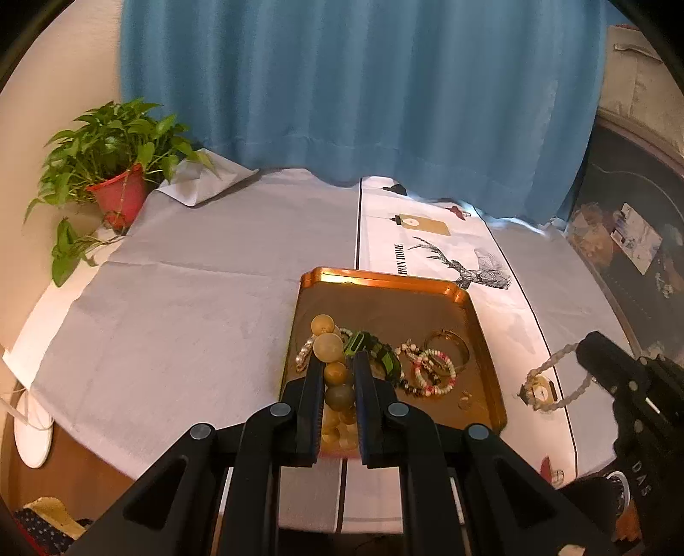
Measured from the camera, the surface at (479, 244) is 51.3 cm away.
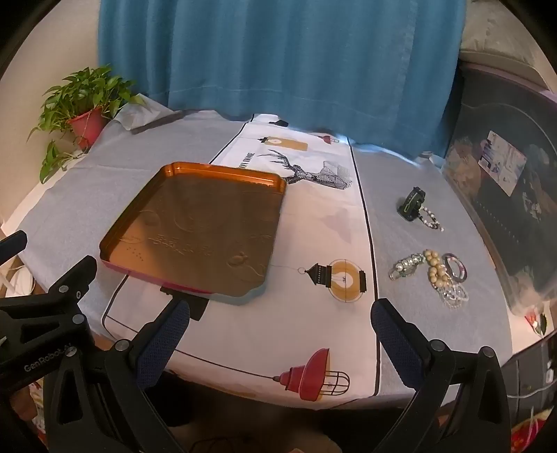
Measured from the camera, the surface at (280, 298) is 23.8 cm away.
